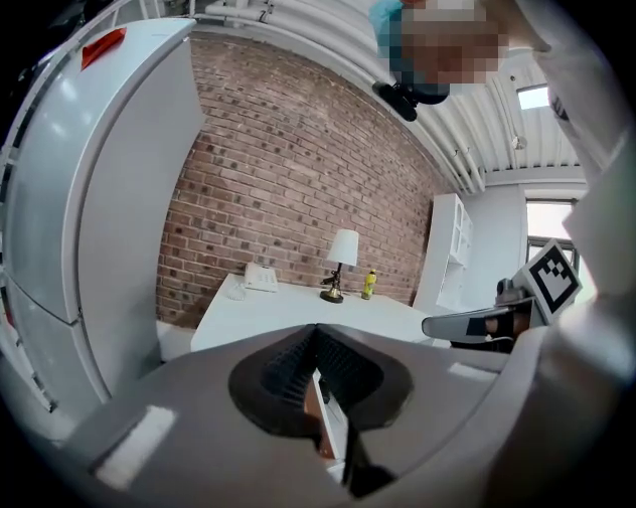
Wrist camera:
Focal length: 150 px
1. Tell me whether the telephone at column 262, row 279 is closer to the camera than the spot at pixel column 431, row 334.
no
2. Range to the spot at pixel column 393, row 196?
1.250 meters
3. Can you tell if the lamp at column 342, row 252 is closer to the camera than the yellow bottle at column 369, row 285?
yes
4. Is the gap between the camera and the spot at pixel column 267, row 219 smaller than 0.4 meters?
no
5. Give the 3D distance separating the yellow bottle at column 369, row 285 and the lamp at column 342, row 252.
0.390 meters
6. am i right that the spot at pixel column 280, row 326 is further from camera than the spot at pixel column 424, row 269
no
